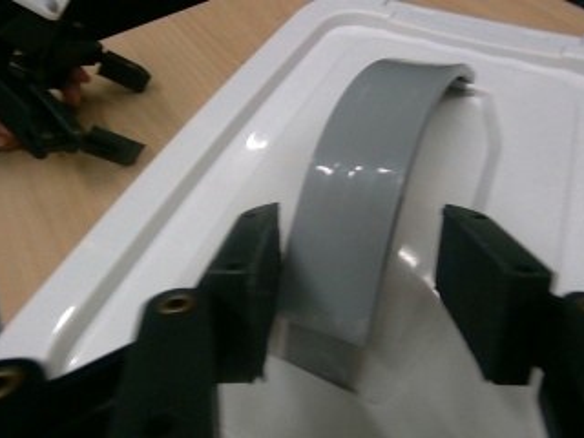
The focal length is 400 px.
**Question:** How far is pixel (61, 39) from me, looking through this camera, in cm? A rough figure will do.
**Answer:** 31 cm

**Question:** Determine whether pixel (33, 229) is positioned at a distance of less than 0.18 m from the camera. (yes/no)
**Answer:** no

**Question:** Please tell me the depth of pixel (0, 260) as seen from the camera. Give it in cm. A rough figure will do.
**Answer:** 29 cm

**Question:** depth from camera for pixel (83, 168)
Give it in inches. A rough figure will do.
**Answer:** 13 in

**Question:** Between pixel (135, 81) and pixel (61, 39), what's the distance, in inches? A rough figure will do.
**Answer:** 3 in

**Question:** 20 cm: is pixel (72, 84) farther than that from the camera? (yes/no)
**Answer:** yes

